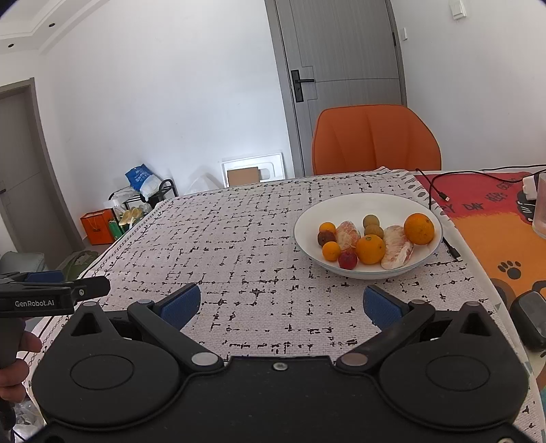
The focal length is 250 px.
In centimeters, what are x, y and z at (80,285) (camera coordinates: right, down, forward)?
(-17.1, 5.2, 16.4)

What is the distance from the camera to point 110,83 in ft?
5.165

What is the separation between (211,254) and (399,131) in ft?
2.555

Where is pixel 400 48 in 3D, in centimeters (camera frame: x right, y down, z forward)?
(83.9, -123.5, 132.0)

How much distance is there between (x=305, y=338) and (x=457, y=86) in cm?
127.5

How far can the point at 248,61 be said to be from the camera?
1507 mm

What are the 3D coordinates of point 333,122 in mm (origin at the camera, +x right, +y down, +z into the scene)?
(182, -351, 809)

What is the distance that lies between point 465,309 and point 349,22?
1919 millimetres

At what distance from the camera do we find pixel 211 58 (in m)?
1.504

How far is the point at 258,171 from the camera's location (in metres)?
1.862

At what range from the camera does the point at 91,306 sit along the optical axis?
0.071 meters

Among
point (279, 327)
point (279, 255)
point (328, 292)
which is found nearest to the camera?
point (279, 327)

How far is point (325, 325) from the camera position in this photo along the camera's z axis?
245 mm

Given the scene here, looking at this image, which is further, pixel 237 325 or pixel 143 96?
pixel 143 96

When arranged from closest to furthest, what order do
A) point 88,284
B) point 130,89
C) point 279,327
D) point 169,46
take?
point 88,284, point 279,327, point 169,46, point 130,89

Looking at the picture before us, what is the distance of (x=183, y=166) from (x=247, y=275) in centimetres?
184.3

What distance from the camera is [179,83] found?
5.268 feet

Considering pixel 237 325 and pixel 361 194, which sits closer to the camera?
pixel 237 325

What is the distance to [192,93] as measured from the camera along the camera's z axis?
164.4 centimetres

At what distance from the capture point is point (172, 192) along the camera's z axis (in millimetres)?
2006

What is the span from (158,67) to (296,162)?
1.344m

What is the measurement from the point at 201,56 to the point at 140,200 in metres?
1.289

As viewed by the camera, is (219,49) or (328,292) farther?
(219,49)
